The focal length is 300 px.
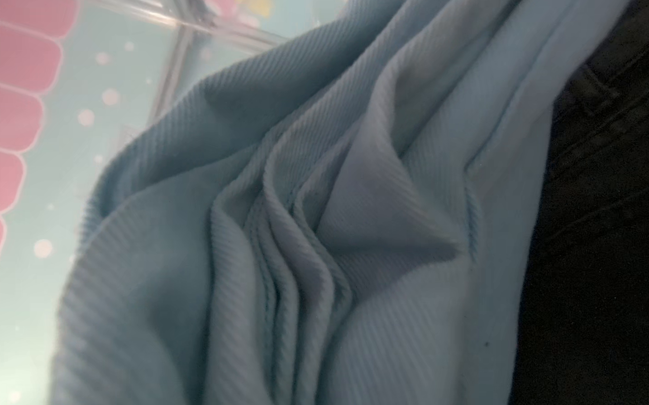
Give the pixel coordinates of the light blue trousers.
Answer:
(326, 264)

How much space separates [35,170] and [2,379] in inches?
13.15

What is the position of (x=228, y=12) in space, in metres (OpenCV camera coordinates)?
(-0.178, -0.326, 0.535)

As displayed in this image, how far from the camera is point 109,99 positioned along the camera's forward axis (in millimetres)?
515

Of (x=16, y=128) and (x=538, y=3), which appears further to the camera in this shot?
(x=16, y=128)

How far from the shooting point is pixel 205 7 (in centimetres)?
52.7

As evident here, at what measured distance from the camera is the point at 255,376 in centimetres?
6.6

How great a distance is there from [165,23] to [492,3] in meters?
0.628

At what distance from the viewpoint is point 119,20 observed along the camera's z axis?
1.731ft

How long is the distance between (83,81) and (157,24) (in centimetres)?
17.0

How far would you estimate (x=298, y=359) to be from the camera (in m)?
0.080

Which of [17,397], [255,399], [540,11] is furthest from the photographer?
[17,397]

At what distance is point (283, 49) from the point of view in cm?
9.4

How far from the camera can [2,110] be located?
46.5cm

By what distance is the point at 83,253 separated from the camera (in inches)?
2.37

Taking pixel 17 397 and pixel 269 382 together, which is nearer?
pixel 269 382

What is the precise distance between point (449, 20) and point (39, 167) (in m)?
0.668

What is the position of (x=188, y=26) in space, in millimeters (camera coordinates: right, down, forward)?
(-254, -304, 529)
